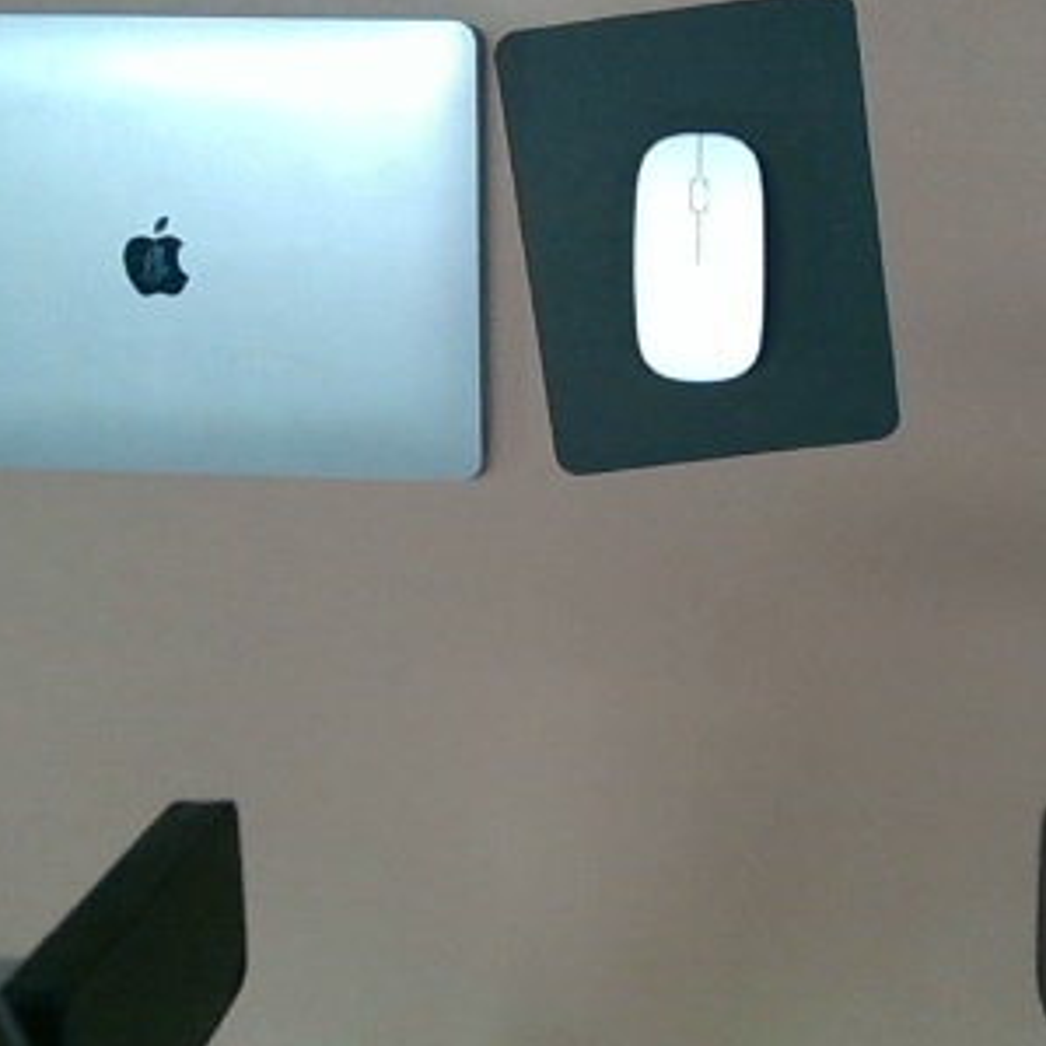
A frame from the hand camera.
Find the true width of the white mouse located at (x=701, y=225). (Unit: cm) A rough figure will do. 6 centimeters.
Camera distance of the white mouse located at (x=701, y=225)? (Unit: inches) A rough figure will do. 24 inches.
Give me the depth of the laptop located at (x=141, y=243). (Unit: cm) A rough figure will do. 63 centimeters.
